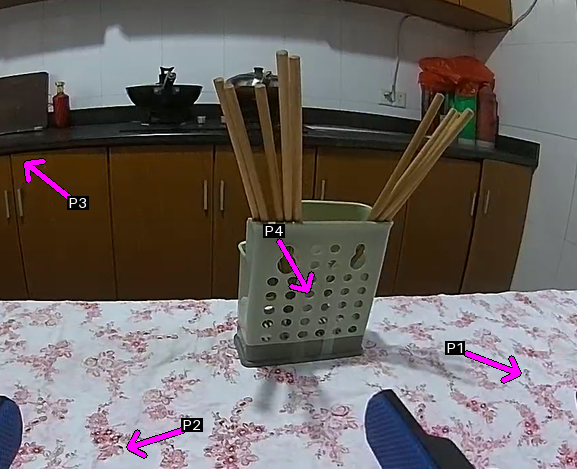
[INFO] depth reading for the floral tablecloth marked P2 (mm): 252
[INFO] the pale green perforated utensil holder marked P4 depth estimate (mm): 363
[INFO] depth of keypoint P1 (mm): 398
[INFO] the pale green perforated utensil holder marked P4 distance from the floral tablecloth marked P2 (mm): 198
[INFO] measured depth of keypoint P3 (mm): 1256
